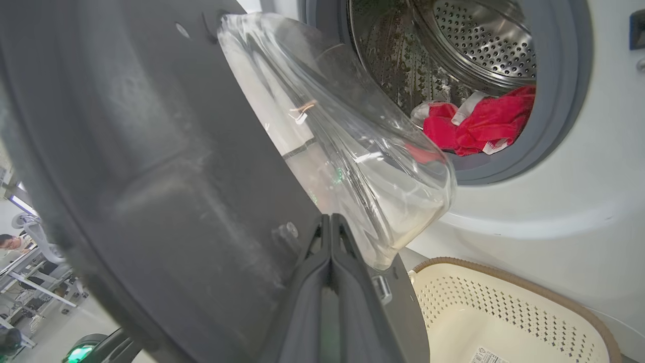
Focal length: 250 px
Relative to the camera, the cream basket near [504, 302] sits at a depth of 41.2 centimeters.
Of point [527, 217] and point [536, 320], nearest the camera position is point [527, 217].
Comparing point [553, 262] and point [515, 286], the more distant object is point [515, 286].
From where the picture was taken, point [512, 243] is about 35.4 centimeters away.
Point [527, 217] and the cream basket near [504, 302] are 19.8 centimeters apart.
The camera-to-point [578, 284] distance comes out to 29.0 centimeters.
